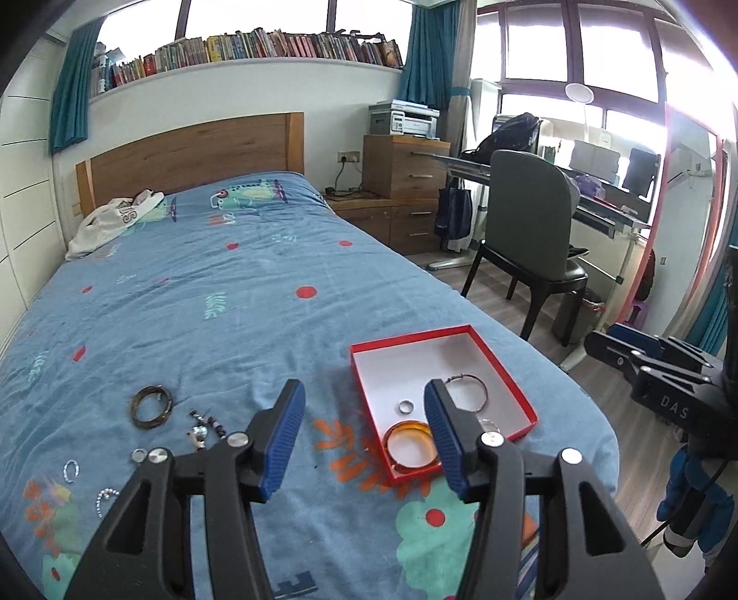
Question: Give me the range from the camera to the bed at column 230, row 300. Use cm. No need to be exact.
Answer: Somewhere near 56 cm.

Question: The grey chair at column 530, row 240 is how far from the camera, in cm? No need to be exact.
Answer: Roughly 91 cm.

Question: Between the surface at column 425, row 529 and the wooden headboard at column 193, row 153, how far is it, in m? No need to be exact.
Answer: Best guess: 1.93 m.

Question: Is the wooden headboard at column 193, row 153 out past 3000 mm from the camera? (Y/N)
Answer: N

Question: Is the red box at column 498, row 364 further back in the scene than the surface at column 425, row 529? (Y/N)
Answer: Y

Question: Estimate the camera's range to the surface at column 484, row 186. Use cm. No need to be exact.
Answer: Approximately 167 cm.

